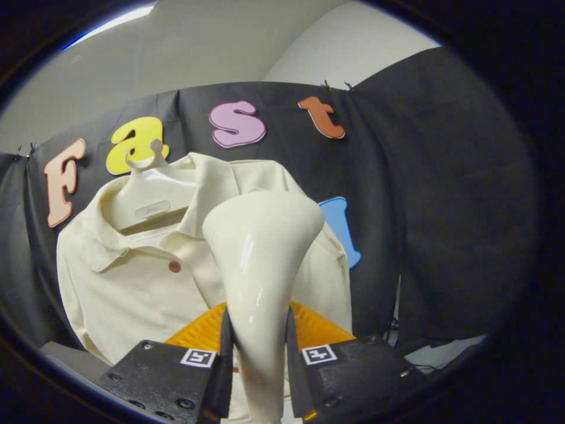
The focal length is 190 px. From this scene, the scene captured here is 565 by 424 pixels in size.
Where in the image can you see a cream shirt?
(133, 288)

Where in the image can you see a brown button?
(174, 267)

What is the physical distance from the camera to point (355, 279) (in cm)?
55.2

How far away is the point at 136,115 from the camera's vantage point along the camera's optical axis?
40.4 centimetres

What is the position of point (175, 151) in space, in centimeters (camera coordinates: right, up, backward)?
(-28.4, 19.2, -44.0)

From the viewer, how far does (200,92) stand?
1.657ft

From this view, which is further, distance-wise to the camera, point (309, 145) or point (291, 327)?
point (309, 145)

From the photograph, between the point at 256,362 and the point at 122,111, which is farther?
the point at 122,111

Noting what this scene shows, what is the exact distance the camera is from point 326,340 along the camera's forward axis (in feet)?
0.253

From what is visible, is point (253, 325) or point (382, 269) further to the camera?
point (382, 269)

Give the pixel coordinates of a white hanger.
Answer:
(148, 194)

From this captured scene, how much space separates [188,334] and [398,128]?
3.038 feet

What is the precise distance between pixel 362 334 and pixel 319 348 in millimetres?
712

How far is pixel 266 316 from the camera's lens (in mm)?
97

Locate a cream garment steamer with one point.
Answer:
(259, 259)

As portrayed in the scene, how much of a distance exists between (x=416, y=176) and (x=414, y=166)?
0.050 m

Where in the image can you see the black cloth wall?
(439, 206)

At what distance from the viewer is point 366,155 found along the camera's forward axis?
646 mm

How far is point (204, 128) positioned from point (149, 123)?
0.178m

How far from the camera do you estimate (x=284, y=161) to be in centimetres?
54.9

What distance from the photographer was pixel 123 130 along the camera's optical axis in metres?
0.378

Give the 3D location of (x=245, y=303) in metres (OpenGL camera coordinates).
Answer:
(-0.021, -0.062, -0.100)
